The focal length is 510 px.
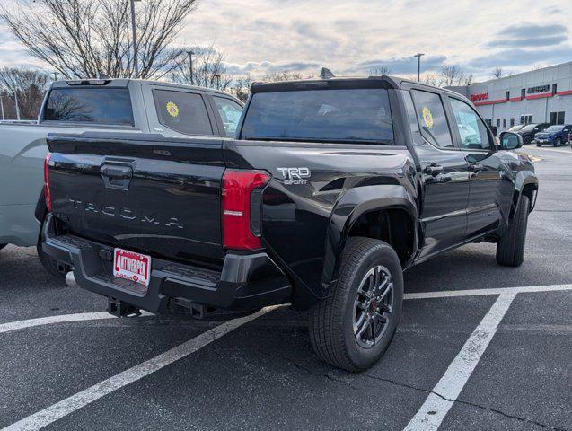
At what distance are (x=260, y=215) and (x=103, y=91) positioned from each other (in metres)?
4.12

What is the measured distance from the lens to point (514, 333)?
12.3ft

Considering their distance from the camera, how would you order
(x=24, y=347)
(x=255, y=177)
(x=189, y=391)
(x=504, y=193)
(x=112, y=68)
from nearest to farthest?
(x=255, y=177), (x=189, y=391), (x=24, y=347), (x=504, y=193), (x=112, y=68)

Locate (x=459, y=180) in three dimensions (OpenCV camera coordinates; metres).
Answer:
(1.45, -0.29, 4.24)

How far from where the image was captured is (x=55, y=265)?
3549 millimetres

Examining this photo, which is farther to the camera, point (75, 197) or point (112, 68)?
point (112, 68)

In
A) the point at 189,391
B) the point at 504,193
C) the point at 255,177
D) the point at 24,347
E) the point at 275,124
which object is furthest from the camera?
the point at 504,193

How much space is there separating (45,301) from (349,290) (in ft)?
9.69

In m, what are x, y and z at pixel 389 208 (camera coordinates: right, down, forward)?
(0.68, -0.04, 3.34)

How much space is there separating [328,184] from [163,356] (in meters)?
1.66

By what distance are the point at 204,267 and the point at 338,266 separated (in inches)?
29.4

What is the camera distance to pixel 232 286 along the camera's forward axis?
2439 mm

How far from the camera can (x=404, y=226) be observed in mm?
3617

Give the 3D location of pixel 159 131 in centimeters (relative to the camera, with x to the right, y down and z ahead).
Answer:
(-142, -94, 568)

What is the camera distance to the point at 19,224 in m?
4.54

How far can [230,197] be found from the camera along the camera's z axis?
2408mm

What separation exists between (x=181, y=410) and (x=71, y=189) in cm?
151

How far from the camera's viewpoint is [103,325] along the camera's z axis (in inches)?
155

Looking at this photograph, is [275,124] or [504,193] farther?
[504,193]

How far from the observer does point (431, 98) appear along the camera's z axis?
4.25 meters

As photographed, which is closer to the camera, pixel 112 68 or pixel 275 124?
pixel 275 124

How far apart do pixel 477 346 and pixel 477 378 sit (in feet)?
1.62

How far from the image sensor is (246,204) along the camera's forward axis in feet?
7.90
